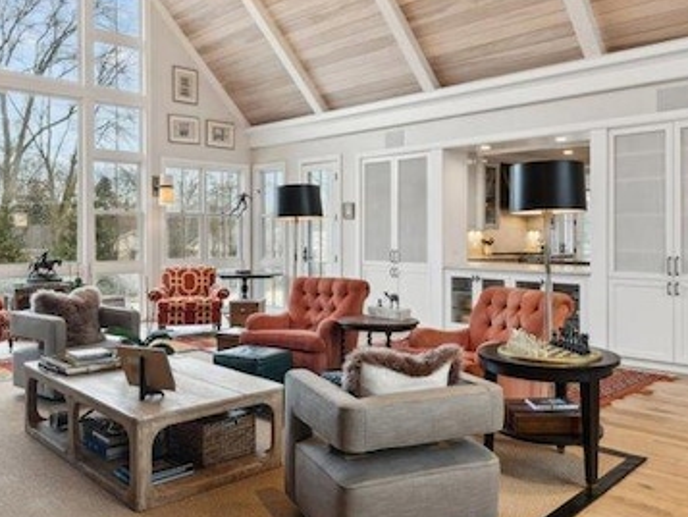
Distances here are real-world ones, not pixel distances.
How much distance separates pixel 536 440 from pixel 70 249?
7009 millimetres

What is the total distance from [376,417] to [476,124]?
5.52 meters

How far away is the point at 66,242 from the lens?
855 cm

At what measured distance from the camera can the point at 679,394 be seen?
5.20 meters

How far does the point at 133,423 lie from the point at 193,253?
7159 millimetres

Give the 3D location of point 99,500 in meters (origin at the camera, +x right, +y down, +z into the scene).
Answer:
(-1.20, 1.18, 3.19)

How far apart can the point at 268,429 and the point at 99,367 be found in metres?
1.18

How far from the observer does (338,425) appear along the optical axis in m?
2.55

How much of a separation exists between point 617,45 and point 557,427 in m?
4.24

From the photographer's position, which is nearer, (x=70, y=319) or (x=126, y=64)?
(x=70, y=319)

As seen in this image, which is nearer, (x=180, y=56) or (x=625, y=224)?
(x=625, y=224)

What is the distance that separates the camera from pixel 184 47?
376 inches

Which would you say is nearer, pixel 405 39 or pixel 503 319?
pixel 503 319

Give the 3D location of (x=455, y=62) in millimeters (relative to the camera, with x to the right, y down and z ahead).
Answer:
(1297, -2278, 7278)

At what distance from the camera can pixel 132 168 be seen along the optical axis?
363 inches

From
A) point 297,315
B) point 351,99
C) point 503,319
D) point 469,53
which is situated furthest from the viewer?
point 351,99

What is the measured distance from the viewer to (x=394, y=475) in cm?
257

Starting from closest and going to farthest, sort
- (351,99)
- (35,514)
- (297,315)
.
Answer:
(35,514), (297,315), (351,99)

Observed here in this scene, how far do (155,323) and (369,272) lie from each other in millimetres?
3041

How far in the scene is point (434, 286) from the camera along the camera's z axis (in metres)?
7.93

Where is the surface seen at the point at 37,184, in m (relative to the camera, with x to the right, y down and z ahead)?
(-4.00, -0.98, 8.29)

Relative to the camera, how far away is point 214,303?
8365mm

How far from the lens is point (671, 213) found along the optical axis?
19.4ft
